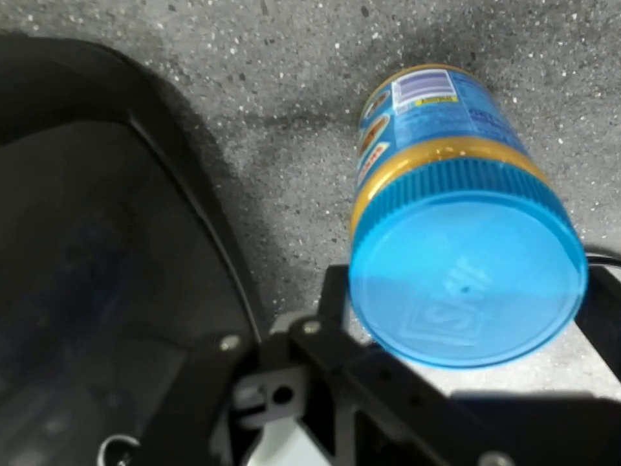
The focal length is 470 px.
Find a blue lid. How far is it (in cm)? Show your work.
Pixel: (469, 272)
Opposite edges: (358, 317), (566, 214)
Size in pixels = √((566 - 358)² + (317 - 214)²) = 232 px
True size ≈ 6.9 cm
Depth = focal length × true size / size in pixels = 470 × 6.9 / 232 = 14.0 cm
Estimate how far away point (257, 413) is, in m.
0.114
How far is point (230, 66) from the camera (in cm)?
23.4
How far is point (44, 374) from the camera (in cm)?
16.2
